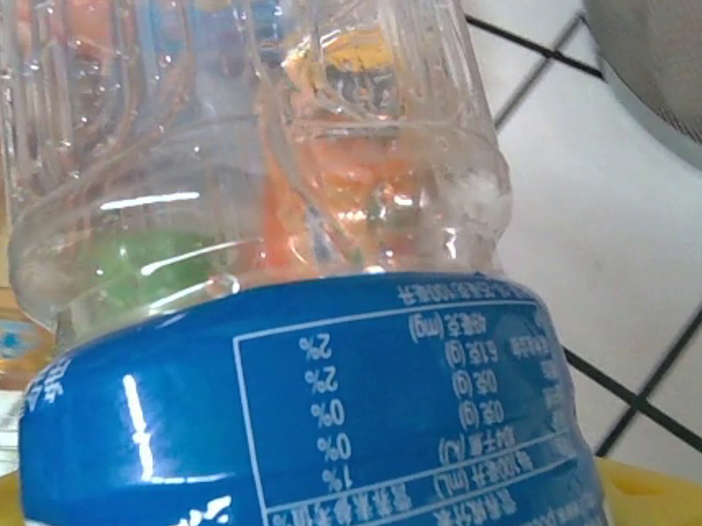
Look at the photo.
Prompt: How big is the depth gap between pixel (561, 45) and pixel (651, 382)?
Response: Around 53 mm.

Prompt: How far is pixel (512, 156) from where the picture was taken?
Response: Around 254 mm.

Prompt: Measure the blue label seen at (327, 476) to pixel (540, 436), straight line.
Response: Around 21 mm.

Prompt: Say the depth of the blue label seen at (327, 476).
Response: Around 51 mm.

Prompt: Depth of pixel (617, 69) from the viewer?
Response: Around 236 mm.

Prompt: What's the z-distance of pixel (686, 46) from the camera?
Response: Around 185 mm.

